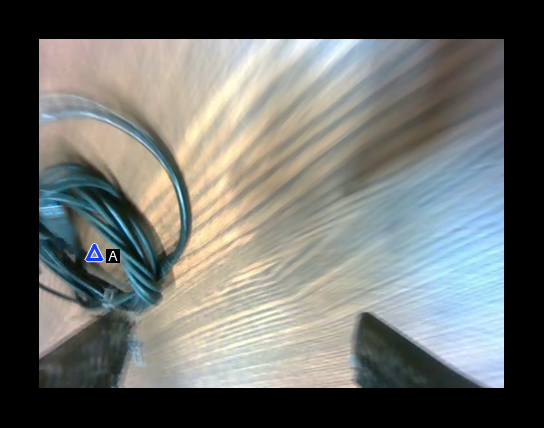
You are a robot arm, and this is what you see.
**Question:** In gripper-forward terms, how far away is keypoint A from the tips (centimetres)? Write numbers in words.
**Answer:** Thirteen centimetres.

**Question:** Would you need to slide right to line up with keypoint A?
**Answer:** No.

